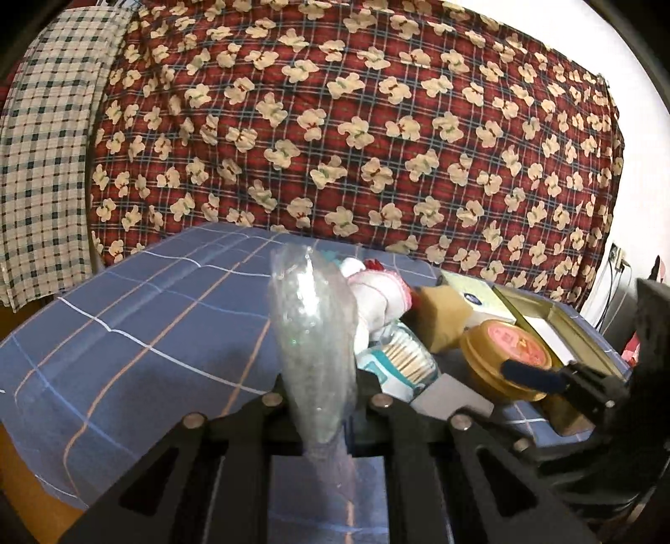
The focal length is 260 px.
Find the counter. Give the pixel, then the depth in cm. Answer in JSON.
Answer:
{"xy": [138, 318], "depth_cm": 20.5}

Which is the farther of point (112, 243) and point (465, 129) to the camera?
point (112, 243)

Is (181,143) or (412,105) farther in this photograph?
(181,143)

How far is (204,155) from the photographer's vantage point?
0.514m

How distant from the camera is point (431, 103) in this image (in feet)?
1.360

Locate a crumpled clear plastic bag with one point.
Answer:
[314, 331]

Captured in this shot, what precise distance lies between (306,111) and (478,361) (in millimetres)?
534

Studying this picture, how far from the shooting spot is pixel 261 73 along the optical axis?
0.403m

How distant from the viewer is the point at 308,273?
7.0 cm

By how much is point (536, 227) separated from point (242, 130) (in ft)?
2.600

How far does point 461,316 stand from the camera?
239 millimetres

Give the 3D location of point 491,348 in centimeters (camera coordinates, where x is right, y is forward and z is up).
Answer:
(14.9, 19.4, -5.7)

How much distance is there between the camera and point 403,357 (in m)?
0.189

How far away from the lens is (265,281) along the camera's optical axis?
0.336 metres

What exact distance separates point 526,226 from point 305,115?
2.050 ft

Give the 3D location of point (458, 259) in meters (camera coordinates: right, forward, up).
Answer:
(0.331, 0.588, 0.069)

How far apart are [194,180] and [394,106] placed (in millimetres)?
509

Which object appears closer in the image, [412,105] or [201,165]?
[412,105]

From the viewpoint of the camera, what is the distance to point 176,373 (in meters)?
0.166
